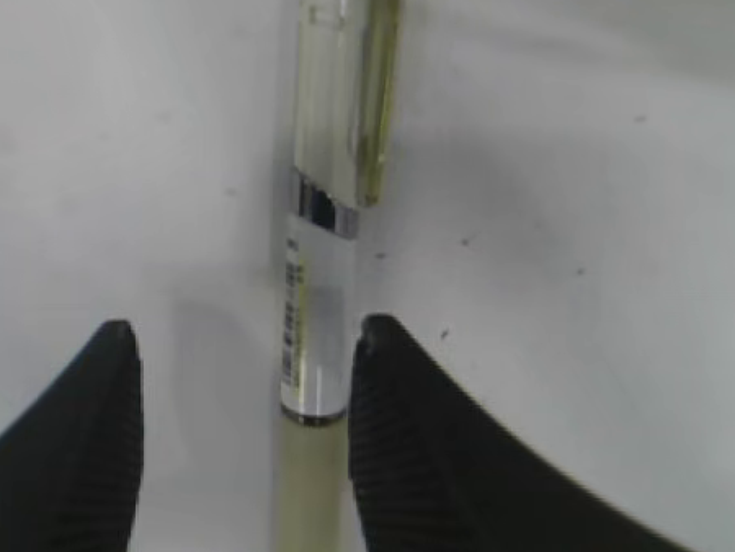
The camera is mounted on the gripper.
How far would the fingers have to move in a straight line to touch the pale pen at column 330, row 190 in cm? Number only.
2.8

